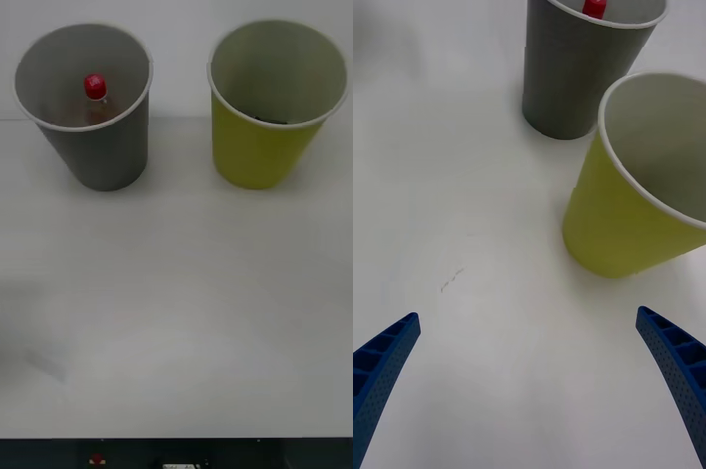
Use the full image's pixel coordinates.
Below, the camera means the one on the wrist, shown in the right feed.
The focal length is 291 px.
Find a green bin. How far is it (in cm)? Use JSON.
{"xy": [618, 228], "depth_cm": 31.1}
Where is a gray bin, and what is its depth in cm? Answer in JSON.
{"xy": [566, 81], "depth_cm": 43.8}
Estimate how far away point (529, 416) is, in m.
0.357
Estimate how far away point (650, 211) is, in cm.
25.4
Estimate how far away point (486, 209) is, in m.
0.470
